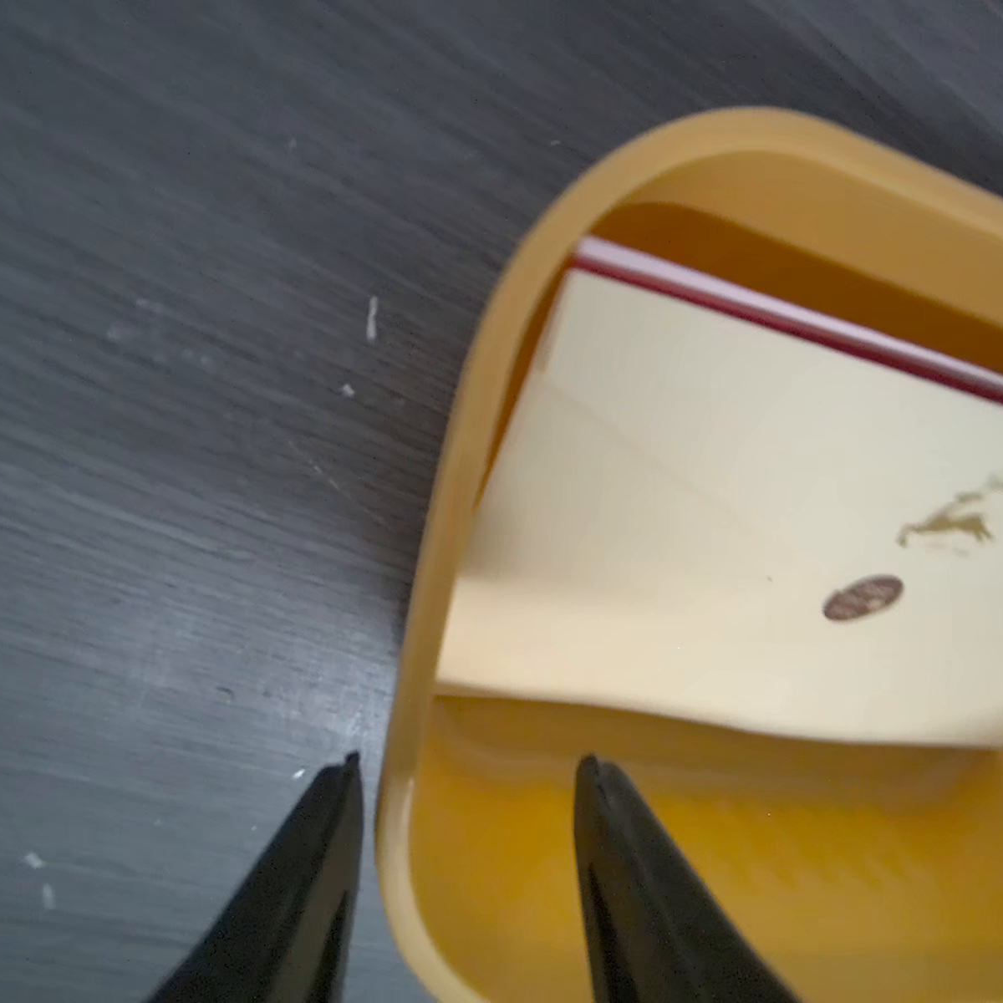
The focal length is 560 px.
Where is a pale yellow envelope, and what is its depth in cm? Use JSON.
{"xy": [728, 538], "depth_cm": 13.1}
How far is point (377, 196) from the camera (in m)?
0.135
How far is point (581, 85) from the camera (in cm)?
14.0
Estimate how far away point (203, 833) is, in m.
0.153
